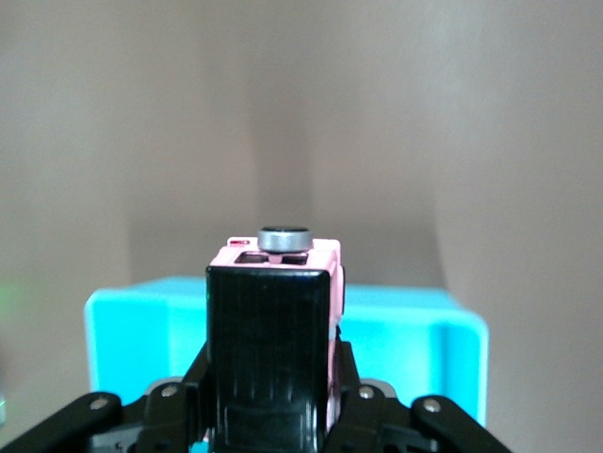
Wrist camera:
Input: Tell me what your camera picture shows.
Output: It shows a pink and black object between black gripper fingers, in front of a turquoise bin on a greyish surface.
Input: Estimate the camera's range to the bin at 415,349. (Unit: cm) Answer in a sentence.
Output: The camera sees the bin at 415,349 at a depth of 35.1 centimeters.
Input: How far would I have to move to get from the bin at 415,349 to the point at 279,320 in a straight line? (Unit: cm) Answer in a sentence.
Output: The direct distance between the bin at 415,349 and the point at 279,320 works out to 26.1 centimeters.
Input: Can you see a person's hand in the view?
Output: No, none is visible.
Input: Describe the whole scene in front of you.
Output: A pink and black object with a round silver and black part on top is between the black gripper fingers. Behind it is a bright turquoise bin on a plain, greyish surface. The background is blurry, with a faint green glow at the left.
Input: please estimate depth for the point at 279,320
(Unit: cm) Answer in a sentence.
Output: The point at 279,320 sits 13.3 centimeters from the camera.
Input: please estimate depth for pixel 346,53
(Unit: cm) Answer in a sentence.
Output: The distance between the lens and pixel 346,53 is 34.4 centimeters.
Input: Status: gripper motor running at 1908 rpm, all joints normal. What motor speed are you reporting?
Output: 1908 rpm
